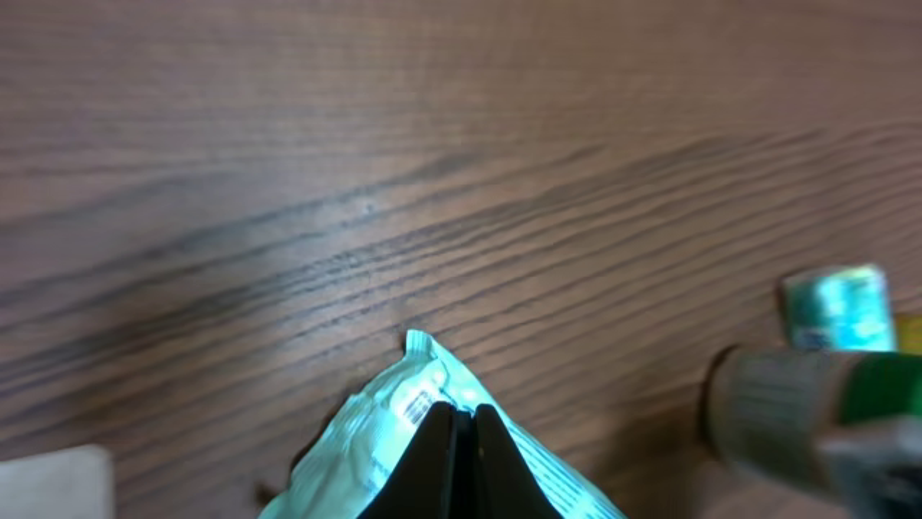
[request] how much left or right till im lined up with the packet seen at (340, 475)
Give it in mm. Reply in plain English.
[reply] 37 mm left to line up with the packet seen at (340, 475).
[request] How far ahead, along the approach direction, is the packet seen at (340, 475) from the gripper fingers? Give it in mm. Reply in plain English.
[reply] It's 30 mm.
[request] In the wrist cam view, is the packet seen at (340, 475) up or down from where the gripper points, and by how much? Give it in mm. Reply in plain English.
[reply] That's 52 mm down, gripper frame.
[request] Is 100 mm more than the distance from the fingertips to the green ribbed lid? (Y/N)
[reply] N.
